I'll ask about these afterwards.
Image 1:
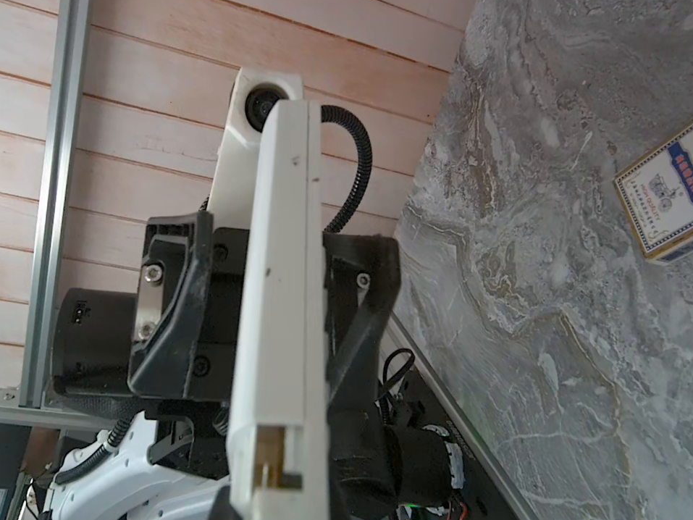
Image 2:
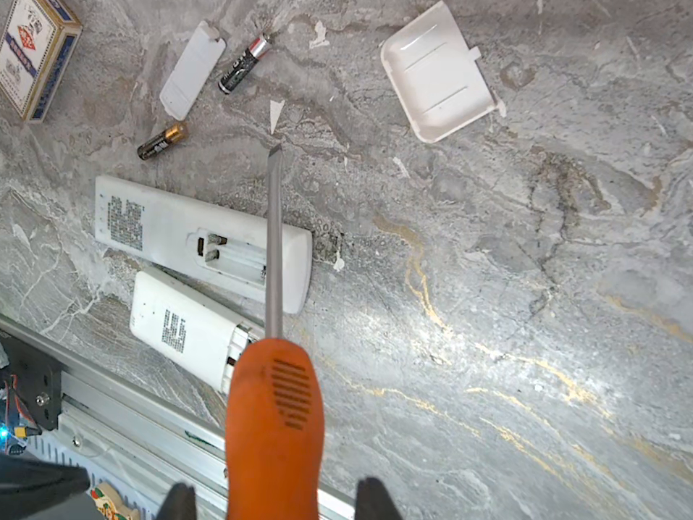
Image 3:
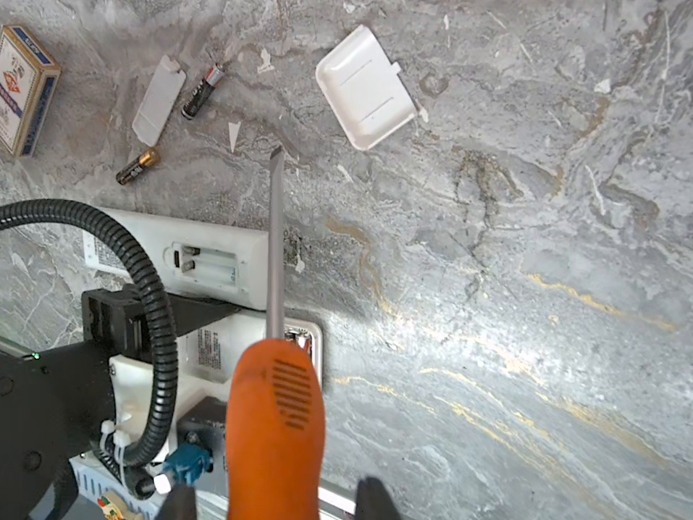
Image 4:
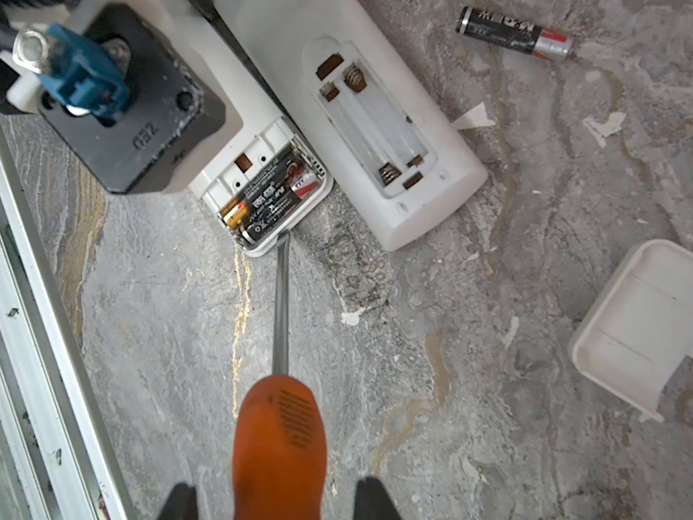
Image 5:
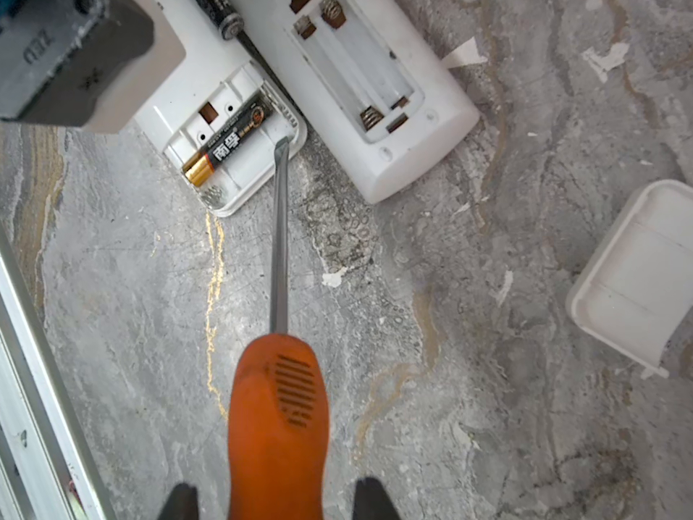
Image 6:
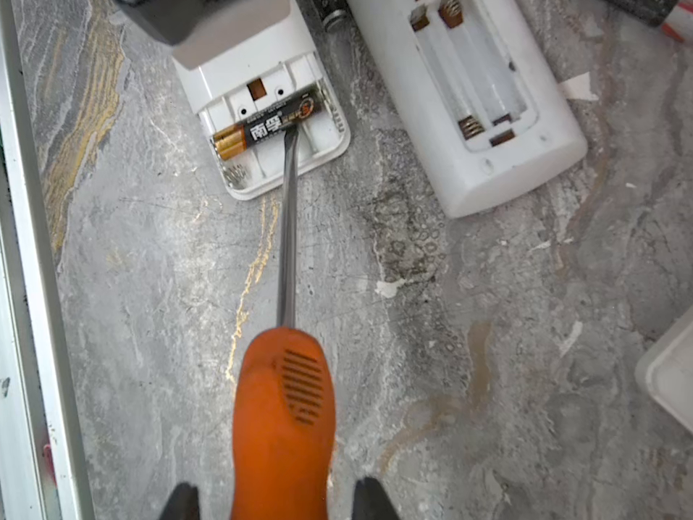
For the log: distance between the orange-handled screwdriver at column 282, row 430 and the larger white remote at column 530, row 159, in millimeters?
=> about 118 mm
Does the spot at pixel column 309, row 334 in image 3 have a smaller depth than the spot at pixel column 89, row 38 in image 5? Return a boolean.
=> false
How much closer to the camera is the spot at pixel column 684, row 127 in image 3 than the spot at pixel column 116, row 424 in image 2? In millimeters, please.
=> 183 mm
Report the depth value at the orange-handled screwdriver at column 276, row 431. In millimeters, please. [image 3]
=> about 96 mm
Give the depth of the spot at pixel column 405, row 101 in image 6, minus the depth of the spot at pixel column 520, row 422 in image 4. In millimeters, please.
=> -40 mm
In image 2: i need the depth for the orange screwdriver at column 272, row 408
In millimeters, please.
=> about 101 mm
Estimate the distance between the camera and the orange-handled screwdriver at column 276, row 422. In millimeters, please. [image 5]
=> about 97 mm
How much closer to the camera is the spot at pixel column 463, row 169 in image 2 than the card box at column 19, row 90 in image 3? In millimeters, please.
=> 106 mm
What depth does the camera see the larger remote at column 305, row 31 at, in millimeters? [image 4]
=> about 198 mm
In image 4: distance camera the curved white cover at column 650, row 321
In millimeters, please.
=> about 205 mm
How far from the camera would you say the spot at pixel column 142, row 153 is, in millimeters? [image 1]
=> about 578 mm
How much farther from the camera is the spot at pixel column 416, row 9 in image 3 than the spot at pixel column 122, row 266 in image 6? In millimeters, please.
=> 56 mm
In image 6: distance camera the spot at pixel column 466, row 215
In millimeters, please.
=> about 179 mm
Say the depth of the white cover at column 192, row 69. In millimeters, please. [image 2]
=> about 301 mm
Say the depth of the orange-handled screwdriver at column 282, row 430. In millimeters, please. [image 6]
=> about 93 mm
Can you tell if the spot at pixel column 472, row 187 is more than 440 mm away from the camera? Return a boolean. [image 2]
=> false
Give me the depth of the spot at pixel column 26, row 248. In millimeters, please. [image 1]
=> about 576 mm
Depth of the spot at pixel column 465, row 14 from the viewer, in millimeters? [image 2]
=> about 242 mm
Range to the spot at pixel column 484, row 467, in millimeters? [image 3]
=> about 302 mm
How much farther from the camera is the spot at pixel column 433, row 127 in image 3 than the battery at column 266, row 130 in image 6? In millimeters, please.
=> 85 mm
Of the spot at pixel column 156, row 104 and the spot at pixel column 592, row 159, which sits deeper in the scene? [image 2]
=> the spot at pixel column 156, row 104
